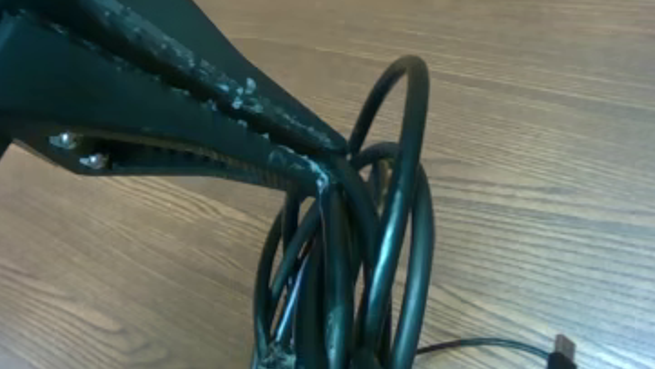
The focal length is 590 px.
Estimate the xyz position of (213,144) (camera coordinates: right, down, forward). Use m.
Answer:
(-0.025, -0.009, 0.130)

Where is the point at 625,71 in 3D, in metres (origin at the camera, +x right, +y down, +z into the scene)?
(0.286, -0.108, 0.552)

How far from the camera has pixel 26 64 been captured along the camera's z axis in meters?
0.116

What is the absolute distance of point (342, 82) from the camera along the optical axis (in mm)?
667

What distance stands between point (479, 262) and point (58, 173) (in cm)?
55.1

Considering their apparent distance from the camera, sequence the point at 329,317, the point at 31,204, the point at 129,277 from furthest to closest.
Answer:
the point at 31,204, the point at 129,277, the point at 329,317

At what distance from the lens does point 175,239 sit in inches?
26.12

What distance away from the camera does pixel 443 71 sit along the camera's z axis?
2.049ft

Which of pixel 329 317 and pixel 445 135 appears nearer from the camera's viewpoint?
pixel 329 317

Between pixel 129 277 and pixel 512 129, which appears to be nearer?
pixel 512 129

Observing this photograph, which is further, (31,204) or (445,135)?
(31,204)

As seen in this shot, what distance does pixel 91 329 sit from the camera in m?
0.657

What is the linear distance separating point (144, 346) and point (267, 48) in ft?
1.223

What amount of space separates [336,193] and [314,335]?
1.73 inches

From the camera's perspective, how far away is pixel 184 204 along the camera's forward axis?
677 mm

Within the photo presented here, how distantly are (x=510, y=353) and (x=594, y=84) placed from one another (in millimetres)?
267

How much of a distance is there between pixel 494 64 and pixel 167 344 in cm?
44.4

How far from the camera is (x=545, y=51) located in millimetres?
592

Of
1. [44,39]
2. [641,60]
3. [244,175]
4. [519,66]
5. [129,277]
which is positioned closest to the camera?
[44,39]

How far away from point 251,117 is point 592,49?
21.03 inches

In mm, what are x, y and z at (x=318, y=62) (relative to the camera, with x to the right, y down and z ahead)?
(-10, -144, 690)

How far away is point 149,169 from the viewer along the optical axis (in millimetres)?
163

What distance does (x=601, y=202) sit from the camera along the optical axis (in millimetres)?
513
